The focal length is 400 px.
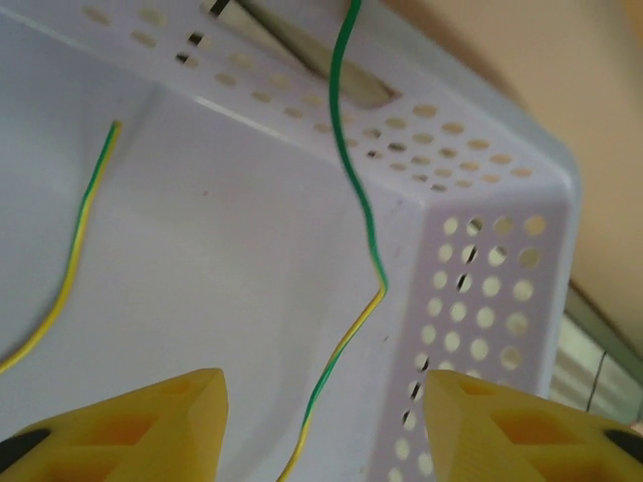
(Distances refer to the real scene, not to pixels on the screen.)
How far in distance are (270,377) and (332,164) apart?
0.10 m

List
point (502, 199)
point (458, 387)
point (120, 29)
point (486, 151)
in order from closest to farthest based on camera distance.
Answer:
point (458, 387) < point (120, 29) < point (486, 151) < point (502, 199)

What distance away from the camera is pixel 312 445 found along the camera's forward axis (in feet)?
0.64

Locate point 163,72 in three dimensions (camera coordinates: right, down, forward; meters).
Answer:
(-0.061, -0.066, 0.153)

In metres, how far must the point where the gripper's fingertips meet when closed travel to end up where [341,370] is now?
0.11

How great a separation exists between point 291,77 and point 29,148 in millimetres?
93

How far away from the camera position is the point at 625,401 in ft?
1.21

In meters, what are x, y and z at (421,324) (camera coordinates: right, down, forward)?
(0.054, 0.043, 0.209)

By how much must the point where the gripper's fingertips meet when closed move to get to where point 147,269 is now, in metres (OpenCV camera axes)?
(-0.069, -0.024, 0.061)

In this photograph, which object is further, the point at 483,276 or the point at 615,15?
the point at 483,276

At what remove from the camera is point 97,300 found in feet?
0.48

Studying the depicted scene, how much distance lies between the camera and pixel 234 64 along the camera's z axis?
5.54 inches

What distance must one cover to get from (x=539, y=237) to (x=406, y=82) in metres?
0.09

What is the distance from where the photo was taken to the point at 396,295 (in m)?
0.21

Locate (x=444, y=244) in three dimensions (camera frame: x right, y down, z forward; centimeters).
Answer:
(6.6, 0.1, 21.0)

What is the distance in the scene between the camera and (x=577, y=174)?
0.541ft

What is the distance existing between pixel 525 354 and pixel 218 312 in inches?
5.09

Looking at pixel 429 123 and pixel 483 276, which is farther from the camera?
pixel 483 276

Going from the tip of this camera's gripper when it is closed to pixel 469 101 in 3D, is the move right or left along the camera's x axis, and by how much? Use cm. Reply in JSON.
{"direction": "right", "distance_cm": 5.0}

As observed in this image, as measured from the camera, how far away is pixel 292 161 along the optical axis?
18.4cm

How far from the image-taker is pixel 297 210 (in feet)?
0.61

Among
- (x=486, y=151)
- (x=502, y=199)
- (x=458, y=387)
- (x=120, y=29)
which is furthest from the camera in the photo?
(x=502, y=199)

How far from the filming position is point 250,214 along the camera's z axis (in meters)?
0.17

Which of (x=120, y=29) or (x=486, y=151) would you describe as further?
(x=486, y=151)

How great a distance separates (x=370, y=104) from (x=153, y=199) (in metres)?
0.09

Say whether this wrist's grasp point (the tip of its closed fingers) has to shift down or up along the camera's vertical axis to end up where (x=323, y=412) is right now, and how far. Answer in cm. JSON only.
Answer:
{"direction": "down", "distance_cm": 4.9}

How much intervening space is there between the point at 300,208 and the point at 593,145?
0.509 feet
